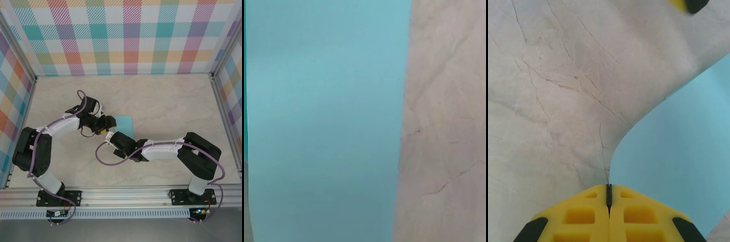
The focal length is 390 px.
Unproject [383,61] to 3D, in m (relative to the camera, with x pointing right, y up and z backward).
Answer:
(0.009, 0.030, -0.200)

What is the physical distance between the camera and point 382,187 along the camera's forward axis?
0.216 m

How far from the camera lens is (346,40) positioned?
0.181 m

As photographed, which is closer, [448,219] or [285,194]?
[285,194]

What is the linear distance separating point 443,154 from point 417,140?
3.2 centimetres

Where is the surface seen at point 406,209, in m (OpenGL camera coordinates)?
(0.026, -0.056, -0.244)

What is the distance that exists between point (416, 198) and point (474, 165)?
68 mm

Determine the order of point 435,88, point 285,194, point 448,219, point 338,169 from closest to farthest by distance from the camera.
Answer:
1. point 285,194
2. point 338,169
3. point 435,88
4. point 448,219

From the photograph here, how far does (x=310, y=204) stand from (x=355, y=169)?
3.1cm

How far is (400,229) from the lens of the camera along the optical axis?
24.3cm

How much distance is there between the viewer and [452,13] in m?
0.242

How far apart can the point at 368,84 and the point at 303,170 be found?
0.176ft

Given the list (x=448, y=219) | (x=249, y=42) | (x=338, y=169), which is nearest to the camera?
(x=249, y=42)

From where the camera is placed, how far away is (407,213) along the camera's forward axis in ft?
0.803

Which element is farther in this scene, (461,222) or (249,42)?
(461,222)

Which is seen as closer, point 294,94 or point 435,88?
point 294,94

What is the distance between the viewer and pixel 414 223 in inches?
9.91

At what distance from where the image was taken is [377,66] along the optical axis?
0.648 ft

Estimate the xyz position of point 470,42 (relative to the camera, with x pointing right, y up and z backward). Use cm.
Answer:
(6.8, 5.0, -26.0)

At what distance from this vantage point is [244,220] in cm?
16.3

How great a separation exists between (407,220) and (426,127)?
61 millimetres

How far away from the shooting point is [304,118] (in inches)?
6.71

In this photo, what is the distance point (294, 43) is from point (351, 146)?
5.9 cm
